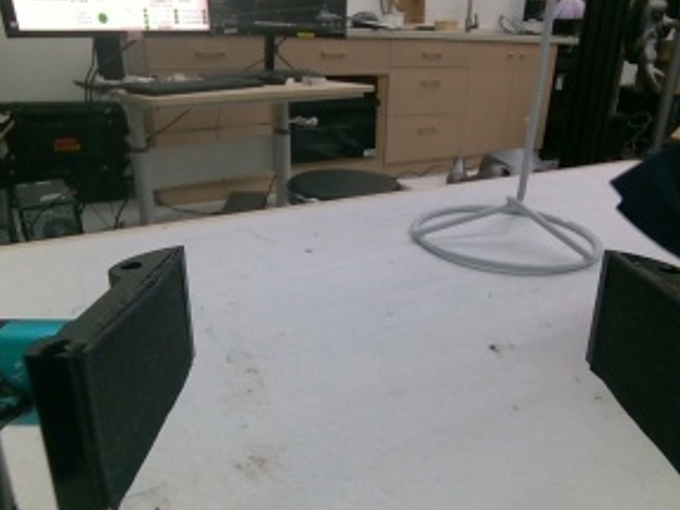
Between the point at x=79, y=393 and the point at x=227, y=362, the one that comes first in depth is the point at x=79, y=393.
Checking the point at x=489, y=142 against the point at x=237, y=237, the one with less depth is the point at x=237, y=237.
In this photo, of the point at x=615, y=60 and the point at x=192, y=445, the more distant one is the point at x=615, y=60.
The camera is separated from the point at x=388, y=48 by 236.0 cm.
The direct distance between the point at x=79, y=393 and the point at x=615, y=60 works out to 224.7 cm.
